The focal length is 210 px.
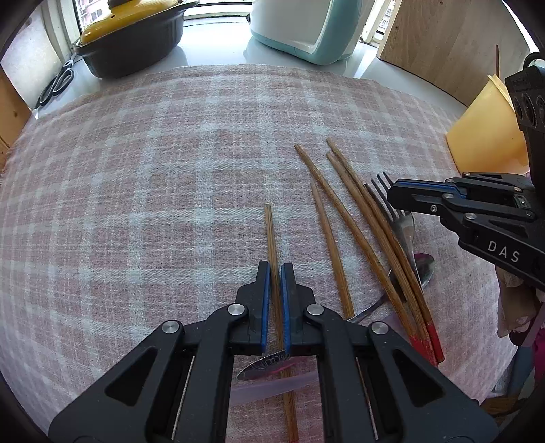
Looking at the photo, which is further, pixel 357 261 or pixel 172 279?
pixel 357 261

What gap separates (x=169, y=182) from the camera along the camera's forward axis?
0.14 m

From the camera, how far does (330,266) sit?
133 mm

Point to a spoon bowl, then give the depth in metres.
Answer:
(264, 365), 0.100 metres

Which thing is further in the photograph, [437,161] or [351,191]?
[437,161]

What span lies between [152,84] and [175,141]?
10.5cm

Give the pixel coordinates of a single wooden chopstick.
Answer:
(271, 232)

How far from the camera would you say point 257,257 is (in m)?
0.13

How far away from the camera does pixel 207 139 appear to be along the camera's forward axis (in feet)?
0.50

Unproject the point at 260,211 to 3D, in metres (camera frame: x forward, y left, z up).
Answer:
(0.139, 0.008, 0.003)

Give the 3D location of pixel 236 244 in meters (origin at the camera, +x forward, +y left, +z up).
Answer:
(0.130, 0.023, -0.018)

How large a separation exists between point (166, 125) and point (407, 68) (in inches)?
18.15

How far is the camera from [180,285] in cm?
11.5

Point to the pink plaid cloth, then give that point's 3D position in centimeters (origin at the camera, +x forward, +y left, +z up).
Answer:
(153,187), at (13.3, 8.7, 2.0)

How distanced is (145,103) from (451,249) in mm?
345

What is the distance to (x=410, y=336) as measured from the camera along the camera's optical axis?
115 mm

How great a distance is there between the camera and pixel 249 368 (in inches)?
3.85

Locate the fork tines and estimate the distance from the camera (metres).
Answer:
(376,184), 0.161 metres

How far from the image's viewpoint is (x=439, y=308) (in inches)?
5.21

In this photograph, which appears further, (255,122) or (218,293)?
(255,122)

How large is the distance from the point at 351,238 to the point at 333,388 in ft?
0.37

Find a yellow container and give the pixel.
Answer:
(486, 136)
